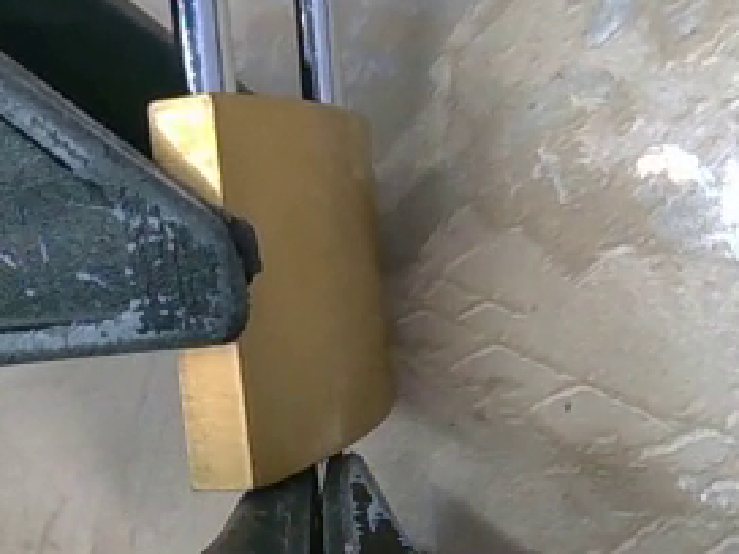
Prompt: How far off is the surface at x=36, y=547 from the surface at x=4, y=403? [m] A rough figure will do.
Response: approximately 0.04 m

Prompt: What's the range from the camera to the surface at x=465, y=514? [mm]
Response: approximately 158 mm

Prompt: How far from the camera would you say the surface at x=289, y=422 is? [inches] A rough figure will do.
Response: approximately 5 in

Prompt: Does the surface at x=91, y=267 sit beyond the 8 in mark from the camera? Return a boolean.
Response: false

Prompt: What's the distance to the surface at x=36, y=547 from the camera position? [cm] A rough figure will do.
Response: approximately 24 cm

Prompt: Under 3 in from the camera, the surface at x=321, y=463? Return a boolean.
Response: false

